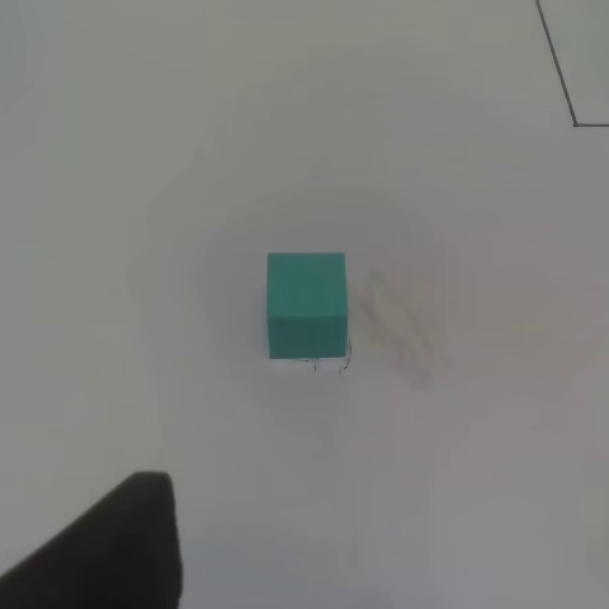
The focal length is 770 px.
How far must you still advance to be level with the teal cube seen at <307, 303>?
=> approximately 0.245 metres
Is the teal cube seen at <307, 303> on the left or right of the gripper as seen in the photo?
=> left
